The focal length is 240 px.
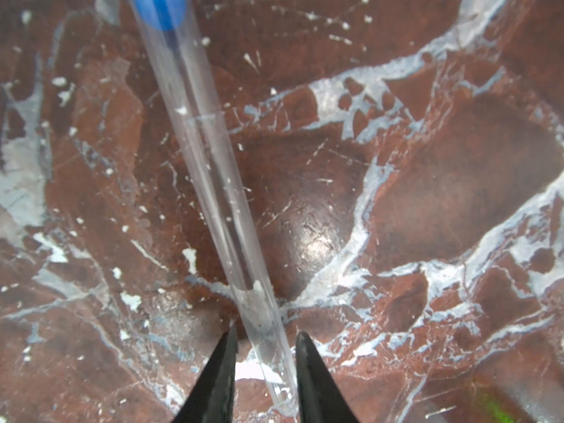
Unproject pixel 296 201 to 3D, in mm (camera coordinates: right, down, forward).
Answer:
(5, -3, 90)

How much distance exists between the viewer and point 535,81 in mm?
94

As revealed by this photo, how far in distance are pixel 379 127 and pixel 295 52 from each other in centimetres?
3.8

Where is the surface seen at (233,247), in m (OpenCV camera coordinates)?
(-0.019, 0.013, 0.090)

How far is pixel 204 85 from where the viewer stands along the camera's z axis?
0.074 metres

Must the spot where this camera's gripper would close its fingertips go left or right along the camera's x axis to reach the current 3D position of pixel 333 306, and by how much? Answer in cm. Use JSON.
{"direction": "right", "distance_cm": 3.0}

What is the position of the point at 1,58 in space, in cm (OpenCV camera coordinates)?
(-8.1, -4.1, 6.3)

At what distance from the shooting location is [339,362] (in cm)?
11.4

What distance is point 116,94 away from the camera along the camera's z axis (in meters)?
0.070

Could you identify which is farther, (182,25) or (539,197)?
(539,197)

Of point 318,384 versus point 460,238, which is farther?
point 460,238

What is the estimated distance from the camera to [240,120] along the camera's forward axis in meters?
0.079

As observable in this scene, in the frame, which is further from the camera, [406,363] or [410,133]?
[406,363]

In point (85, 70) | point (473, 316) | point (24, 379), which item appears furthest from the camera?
point (473, 316)

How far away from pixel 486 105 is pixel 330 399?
10.8 cm

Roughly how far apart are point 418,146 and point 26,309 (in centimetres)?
15.7

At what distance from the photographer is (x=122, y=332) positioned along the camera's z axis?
91 millimetres

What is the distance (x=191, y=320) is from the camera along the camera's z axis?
0.095 m

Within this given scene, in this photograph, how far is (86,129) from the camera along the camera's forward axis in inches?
2.80

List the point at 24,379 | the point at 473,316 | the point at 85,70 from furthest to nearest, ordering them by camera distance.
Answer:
the point at 473,316, the point at 24,379, the point at 85,70

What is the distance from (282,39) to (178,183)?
0.182 feet

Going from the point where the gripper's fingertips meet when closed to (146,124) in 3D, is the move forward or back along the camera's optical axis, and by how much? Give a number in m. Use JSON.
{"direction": "back", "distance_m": 0.020}

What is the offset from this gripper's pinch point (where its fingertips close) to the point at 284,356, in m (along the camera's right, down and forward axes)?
(0.008, 0.010, 0.013)

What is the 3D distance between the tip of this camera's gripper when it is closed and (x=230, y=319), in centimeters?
1.7

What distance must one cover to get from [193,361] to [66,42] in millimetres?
115

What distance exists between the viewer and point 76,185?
0.074 metres

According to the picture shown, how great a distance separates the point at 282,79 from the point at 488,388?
0.180 meters
